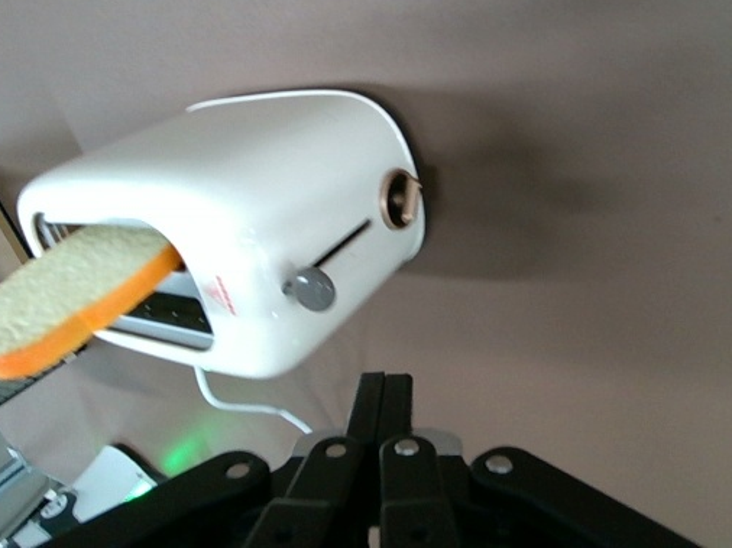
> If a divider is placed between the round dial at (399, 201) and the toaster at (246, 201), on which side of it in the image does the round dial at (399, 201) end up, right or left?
right
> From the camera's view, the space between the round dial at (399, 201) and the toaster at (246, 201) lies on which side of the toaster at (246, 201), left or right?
right
